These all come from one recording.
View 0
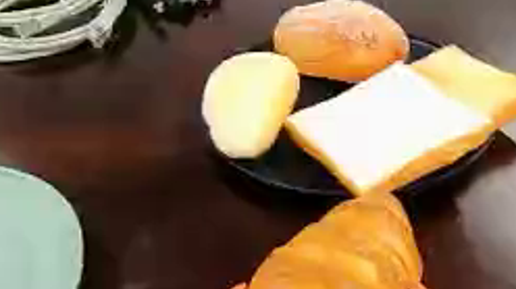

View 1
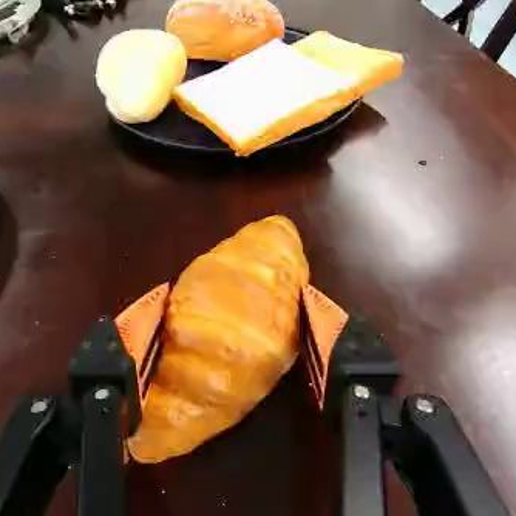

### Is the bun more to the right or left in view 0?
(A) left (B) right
(B)

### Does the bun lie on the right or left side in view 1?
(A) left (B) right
(A)

